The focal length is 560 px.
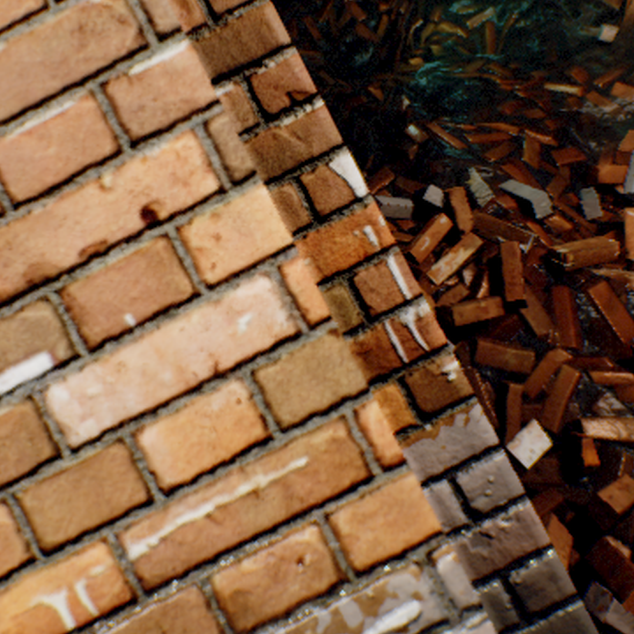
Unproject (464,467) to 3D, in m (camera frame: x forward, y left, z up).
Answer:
(1.02, -0.24, -0.24)

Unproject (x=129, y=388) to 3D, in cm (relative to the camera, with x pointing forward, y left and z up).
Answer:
(66, 22, -8)

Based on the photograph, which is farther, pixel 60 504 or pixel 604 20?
pixel 604 20

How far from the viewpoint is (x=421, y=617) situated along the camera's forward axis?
0.73 m

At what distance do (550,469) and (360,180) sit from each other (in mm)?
2167

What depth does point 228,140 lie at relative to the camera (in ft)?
2.03

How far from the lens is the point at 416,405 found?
995 mm

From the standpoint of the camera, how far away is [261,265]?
0.65 m

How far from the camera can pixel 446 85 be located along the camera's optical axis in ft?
13.7

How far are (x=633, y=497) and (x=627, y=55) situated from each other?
3158 millimetres

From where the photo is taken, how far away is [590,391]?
2503mm

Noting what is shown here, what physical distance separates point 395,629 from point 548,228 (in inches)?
111

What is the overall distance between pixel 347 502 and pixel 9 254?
486mm

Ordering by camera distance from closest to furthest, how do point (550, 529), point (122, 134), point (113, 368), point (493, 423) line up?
point (122, 134)
point (113, 368)
point (550, 529)
point (493, 423)

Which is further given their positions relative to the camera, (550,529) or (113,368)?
(550,529)

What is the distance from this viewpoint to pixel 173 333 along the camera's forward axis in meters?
0.65

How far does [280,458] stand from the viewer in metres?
0.69

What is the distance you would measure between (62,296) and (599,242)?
2.77 meters

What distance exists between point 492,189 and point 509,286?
0.70m

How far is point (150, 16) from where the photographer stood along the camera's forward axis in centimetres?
59

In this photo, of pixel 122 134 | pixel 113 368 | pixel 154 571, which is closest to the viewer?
pixel 122 134

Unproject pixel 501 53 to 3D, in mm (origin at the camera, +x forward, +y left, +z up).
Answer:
(4630, -1542, 2233)
